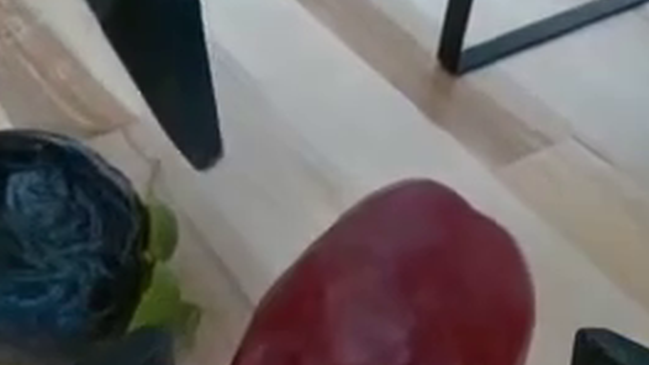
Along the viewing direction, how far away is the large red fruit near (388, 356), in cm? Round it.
16 centimetres
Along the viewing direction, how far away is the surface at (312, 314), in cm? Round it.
16 centimetres
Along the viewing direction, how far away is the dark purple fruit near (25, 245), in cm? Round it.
18 centimetres
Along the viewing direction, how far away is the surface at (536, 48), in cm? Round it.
34 centimetres
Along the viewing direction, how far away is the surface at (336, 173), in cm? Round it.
27 centimetres
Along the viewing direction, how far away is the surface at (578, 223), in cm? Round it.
26 centimetres
